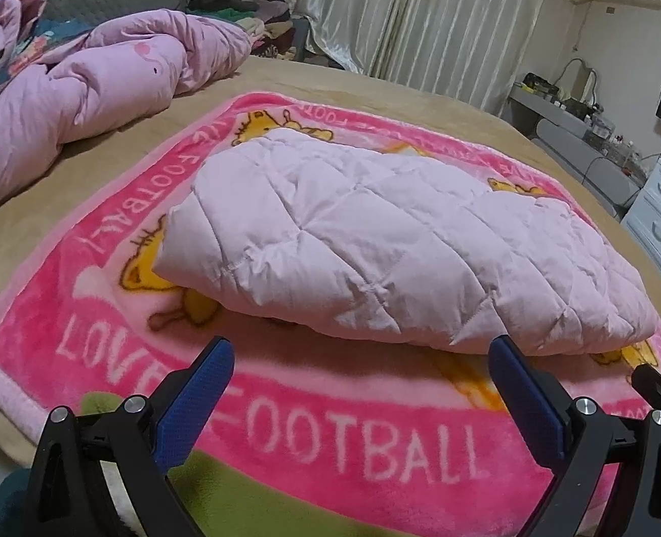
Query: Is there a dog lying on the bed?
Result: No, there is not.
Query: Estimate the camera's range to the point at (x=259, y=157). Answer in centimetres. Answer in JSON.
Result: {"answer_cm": 29.8}
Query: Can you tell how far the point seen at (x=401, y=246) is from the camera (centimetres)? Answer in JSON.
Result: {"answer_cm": 23.7}
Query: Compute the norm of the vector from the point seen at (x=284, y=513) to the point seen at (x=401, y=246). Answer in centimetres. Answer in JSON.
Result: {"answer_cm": 20.6}
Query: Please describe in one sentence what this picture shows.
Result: Two gripper jaws are positioned before a bundled pale pink quilted cover that rests on a bright pink cartoon blanket spread over a bed, with more bedding, curtains and a cluttered desk in the background.
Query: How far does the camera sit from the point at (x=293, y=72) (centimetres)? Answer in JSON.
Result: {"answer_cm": 124.9}
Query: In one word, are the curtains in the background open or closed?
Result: Closed
